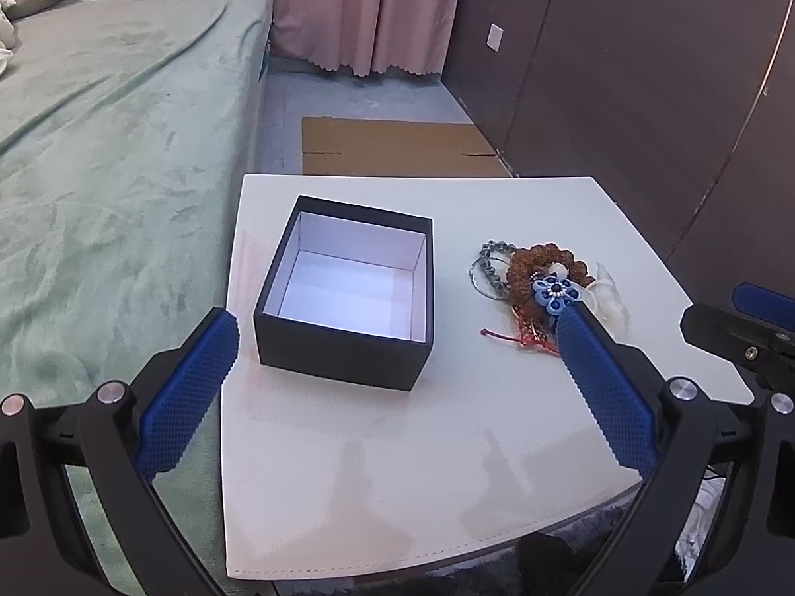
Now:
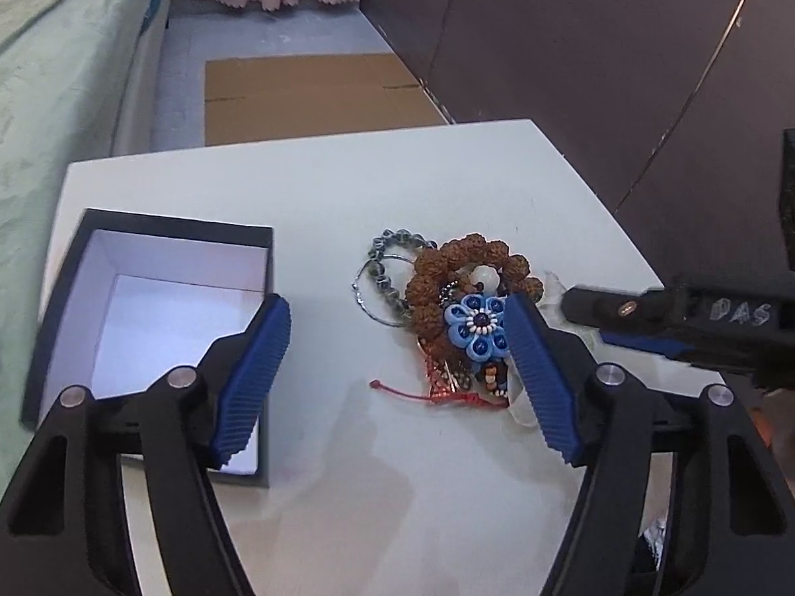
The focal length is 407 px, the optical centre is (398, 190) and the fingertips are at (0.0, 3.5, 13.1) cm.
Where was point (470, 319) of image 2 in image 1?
[549, 288]
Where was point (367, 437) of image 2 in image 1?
[479, 364]
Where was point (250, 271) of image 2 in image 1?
[407, 253]
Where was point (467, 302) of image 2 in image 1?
[547, 280]
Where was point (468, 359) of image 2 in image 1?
[547, 315]
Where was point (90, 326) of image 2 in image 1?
[282, 282]
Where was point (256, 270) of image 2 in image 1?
[412, 252]
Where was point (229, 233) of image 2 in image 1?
[401, 221]
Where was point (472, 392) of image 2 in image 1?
[548, 342]
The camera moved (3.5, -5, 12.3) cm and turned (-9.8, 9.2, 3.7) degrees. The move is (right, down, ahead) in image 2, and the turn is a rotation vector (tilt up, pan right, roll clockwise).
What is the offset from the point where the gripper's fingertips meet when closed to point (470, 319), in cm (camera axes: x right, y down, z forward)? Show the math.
Same point in image 1: (549, 288)
Lens distortion: small
Corrected for the turn = (549, 288) rotated by (9.8, -9.2, -3.7) degrees = (479, 207)
Disparity in y = 207 - 319 = -112 px
Pixels from centre = 207 - 190 = 17 px
Depth = (focal length * move down - pixels from centre * move ahead) / disparity = (407 * (-5) - 17 * 12.3) / (-112) = (-2035 - 209.1) / (-112) = -2244.1 / (-112) = 20.0 cm
Right of the camera ≈ 3.7 cm
Down from the camera ≈ 6.7 cm
Offset = (right, down, depth) - fingertips = (3.7, 6.7, 20.0) - (0.0, 3.5, 13.1) = (3.7, 3.2, 6.9) cm
Between the fingers? no
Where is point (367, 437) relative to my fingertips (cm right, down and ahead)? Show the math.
Same point in image 1: (479, 364)
Lens distortion: too large to triangulate
Estimated depth ≈ 18.0 cm
Right of the camera ≈ -1.6 cm
Down from the camera ≈ 12.6 cm
Offset = (right, down, depth) - fingertips = (-1.6, 12.6, 18.0) - (0.0, 3.5, 13.1) = (-1.6, 9.1, 4.9) cm
Between the fingers? no
